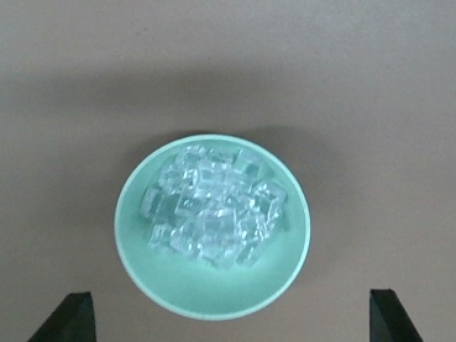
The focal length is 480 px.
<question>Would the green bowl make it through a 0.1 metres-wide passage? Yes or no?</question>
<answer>no</answer>
